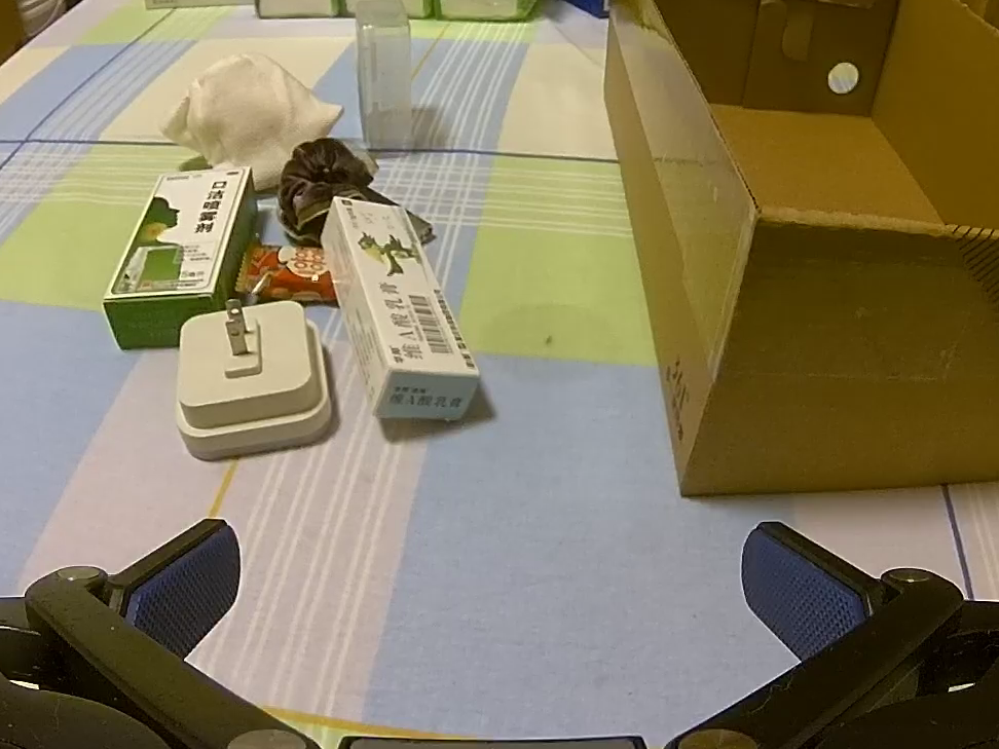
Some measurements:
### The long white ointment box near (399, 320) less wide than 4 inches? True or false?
true

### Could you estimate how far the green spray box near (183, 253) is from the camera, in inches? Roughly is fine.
14 inches.

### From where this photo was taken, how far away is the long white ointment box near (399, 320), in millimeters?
It's 314 millimeters away.

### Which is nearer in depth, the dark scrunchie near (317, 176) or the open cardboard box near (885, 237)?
The open cardboard box.

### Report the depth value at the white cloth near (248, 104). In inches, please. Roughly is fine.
Roughly 17 inches from the viewpoint.

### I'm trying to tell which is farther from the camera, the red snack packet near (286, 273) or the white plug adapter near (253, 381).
The farther one is the red snack packet.

